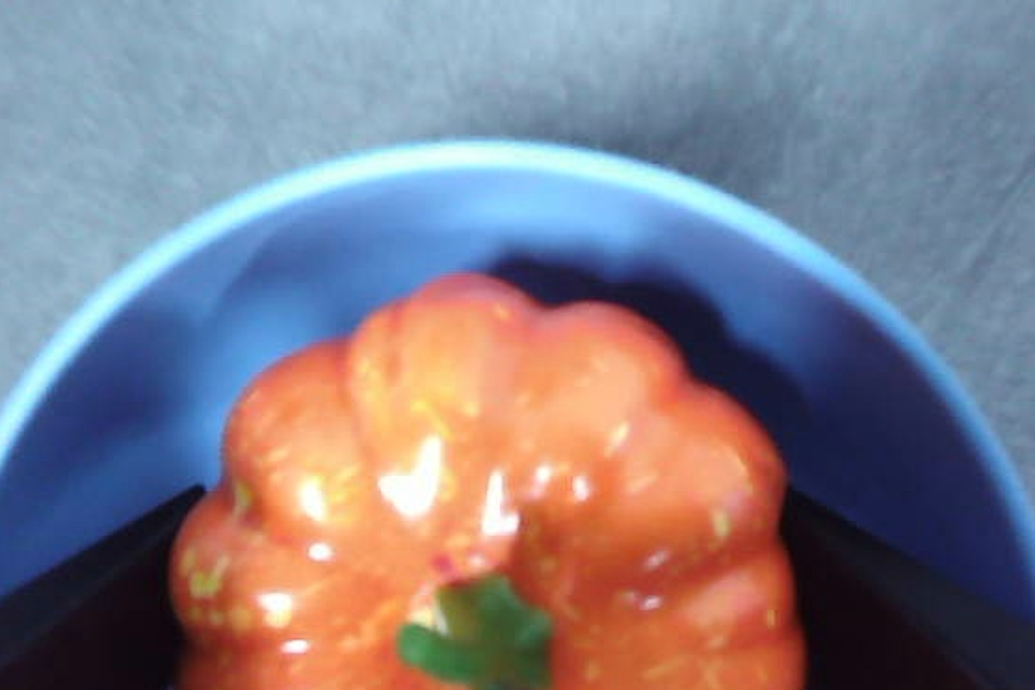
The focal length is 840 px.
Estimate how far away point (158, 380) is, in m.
0.123
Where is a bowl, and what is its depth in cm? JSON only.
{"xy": [99, 408], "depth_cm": 11.4}
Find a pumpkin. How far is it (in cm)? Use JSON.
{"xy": [487, 517], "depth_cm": 9.1}
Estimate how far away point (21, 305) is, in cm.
16.3
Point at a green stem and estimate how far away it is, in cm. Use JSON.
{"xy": [480, 636], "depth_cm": 8.8}
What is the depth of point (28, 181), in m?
0.165
